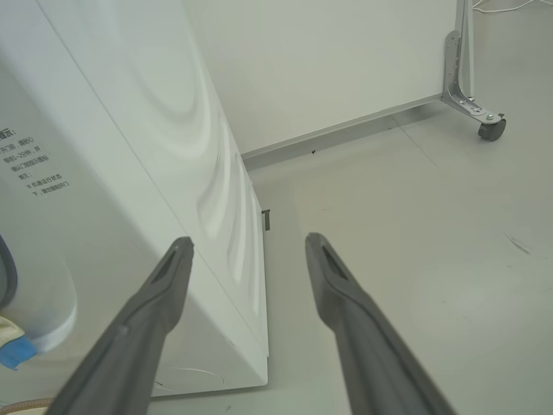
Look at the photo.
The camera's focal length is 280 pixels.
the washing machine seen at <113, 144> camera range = 19.2 cm
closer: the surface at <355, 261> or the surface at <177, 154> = the surface at <177, 154>
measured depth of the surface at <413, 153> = 73.9 cm
